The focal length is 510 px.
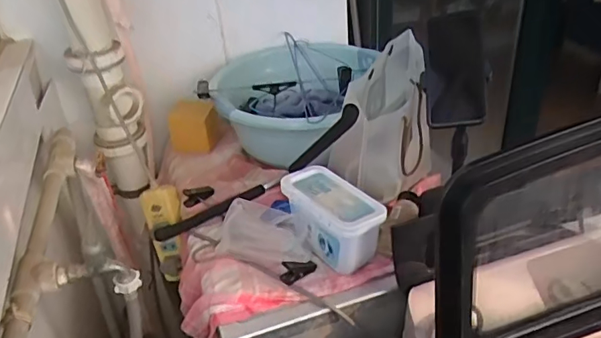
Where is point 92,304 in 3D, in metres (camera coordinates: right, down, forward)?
(-0.479, 0.312, 1.181)

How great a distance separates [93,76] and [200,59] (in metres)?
0.29

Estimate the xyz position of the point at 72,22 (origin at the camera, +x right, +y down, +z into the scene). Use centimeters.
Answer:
(-41.7, -26.7, 93.4)

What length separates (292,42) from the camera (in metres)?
1.15

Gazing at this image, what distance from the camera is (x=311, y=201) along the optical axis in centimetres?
72.1

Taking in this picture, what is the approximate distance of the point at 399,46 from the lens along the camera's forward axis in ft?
2.81

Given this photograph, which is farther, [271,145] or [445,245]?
[271,145]

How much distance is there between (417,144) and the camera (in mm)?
815

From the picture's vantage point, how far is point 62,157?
2.936ft

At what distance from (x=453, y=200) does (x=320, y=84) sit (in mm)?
617

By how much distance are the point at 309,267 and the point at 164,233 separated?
0.28m

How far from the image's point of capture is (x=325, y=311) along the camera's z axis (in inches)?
27.34

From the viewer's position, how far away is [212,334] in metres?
0.72

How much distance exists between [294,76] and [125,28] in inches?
13.64

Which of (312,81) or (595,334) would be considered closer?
(595,334)

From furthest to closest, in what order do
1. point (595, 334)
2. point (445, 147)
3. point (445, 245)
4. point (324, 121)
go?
1. point (445, 147)
2. point (324, 121)
3. point (595, 334)
4. point (445, 245)

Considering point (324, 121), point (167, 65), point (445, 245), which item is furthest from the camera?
point (167, 65)

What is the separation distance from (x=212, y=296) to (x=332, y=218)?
0.674 feet

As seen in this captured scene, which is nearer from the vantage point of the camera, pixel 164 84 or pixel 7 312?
pixel 7 312

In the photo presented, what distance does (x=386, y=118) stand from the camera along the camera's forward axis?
2.368 ft

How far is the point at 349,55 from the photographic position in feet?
3.66

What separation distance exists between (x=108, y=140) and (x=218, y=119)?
0.767ft

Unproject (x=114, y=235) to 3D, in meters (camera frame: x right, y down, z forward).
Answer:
(-0.348, 0.124, 0.958)
